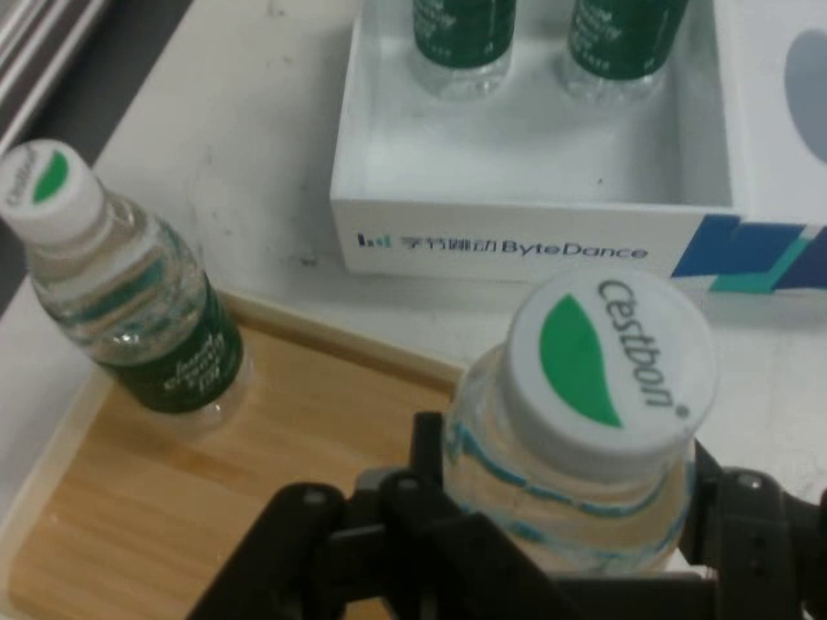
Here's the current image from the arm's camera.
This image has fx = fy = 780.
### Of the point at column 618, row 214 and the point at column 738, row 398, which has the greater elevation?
the point at column 618, row 214

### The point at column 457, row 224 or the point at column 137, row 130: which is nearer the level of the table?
the point at column 137, row 130

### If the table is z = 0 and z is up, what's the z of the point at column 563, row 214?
2.7 in

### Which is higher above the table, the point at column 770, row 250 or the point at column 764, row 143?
the point at column 764, row 143

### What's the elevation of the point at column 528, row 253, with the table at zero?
1.3 in

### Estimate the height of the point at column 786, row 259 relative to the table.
1.5 in

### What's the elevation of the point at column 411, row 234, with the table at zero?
1.8 in

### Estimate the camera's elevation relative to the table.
15.4 in

